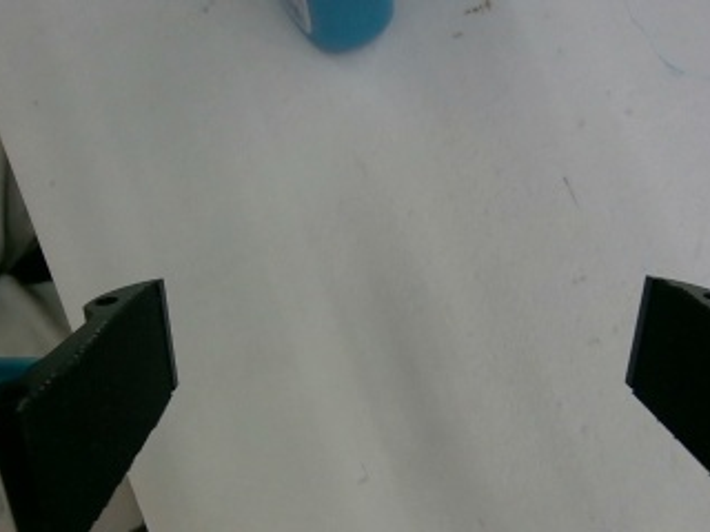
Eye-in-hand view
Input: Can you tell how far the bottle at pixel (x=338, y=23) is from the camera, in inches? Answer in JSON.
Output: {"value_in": 8.0}
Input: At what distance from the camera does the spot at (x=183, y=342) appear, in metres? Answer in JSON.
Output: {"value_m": 0.223}
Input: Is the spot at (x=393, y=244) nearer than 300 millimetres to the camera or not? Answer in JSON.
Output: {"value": true}
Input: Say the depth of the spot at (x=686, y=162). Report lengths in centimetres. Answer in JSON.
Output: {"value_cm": 21.6}
